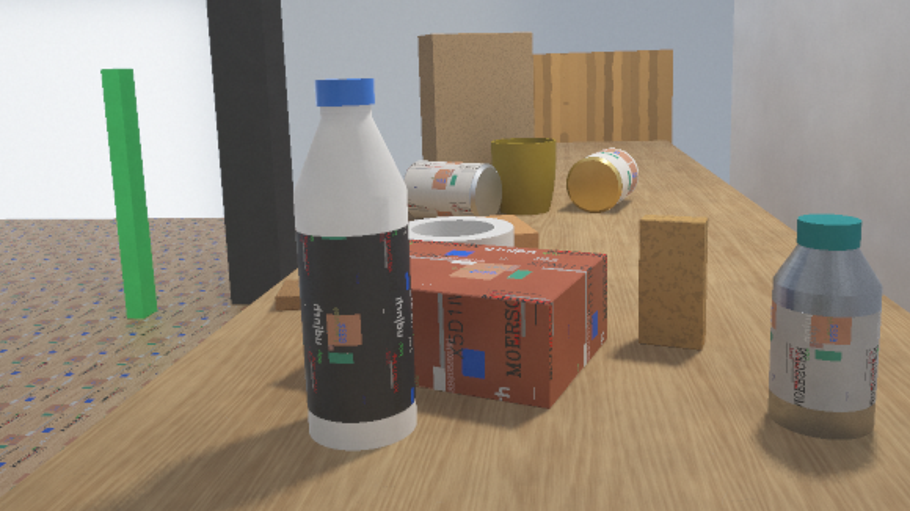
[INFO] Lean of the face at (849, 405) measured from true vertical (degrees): 1
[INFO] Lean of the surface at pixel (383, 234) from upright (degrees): 1
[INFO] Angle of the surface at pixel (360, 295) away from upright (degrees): 0
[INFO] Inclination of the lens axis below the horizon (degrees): 14
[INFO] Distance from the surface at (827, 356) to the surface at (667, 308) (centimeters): 14
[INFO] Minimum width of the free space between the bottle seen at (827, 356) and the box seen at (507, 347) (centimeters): 11
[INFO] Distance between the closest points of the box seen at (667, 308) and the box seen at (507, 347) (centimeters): 2
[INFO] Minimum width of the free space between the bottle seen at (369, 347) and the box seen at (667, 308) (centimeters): 18
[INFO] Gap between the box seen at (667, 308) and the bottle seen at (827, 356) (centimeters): 8
